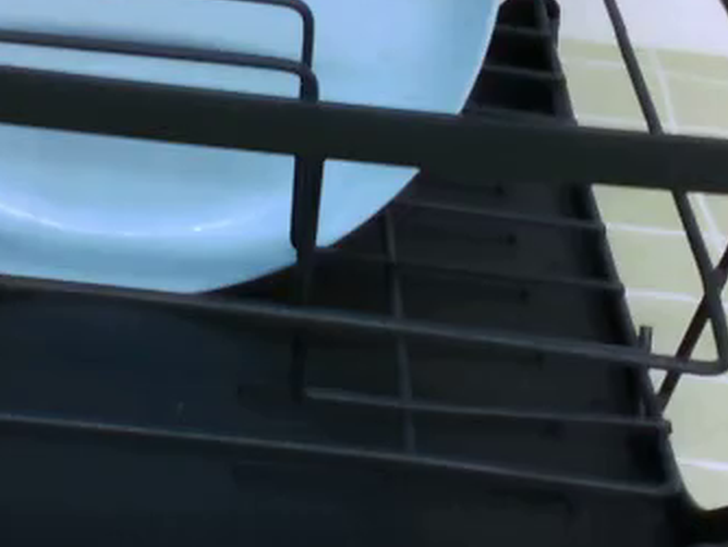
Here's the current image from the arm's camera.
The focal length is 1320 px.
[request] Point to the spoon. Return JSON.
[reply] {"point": null}
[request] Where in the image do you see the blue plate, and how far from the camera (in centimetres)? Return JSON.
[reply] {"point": [123, 9], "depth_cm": 33.2}
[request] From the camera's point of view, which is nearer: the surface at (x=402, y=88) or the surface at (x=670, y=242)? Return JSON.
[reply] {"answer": "surface at (x=402, y=88)"}
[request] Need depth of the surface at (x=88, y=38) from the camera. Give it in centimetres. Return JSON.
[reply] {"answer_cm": 33.4}
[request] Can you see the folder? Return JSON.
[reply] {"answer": false}
